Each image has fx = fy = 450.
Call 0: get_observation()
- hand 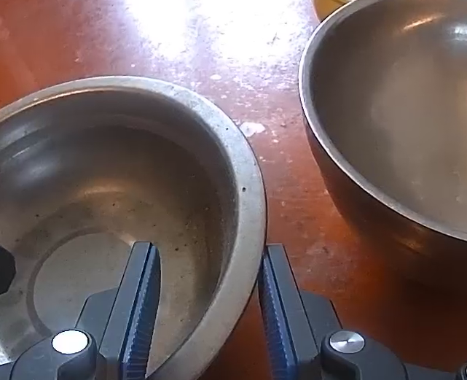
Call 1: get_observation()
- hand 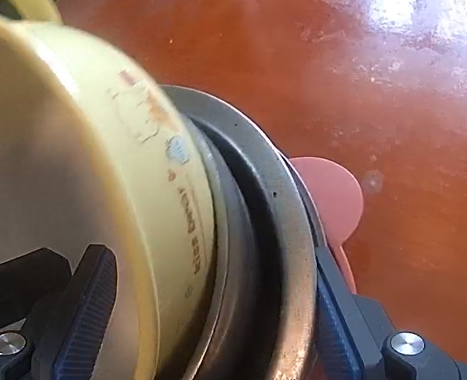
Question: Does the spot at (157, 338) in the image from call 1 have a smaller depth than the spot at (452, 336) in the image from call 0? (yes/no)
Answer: Yes

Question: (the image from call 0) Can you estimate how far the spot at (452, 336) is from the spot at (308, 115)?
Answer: Around 90 millimeters

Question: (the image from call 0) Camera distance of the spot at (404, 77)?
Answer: Around 152 millimeters

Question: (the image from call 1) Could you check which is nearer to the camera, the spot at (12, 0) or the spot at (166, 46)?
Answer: The spot at (12, 0)

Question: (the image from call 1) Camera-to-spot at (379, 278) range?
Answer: Around 180 millimeters

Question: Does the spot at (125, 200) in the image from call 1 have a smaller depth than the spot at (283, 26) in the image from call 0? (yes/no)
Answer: Yes

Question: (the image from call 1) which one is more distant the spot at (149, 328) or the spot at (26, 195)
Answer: The spot at (26, 195)

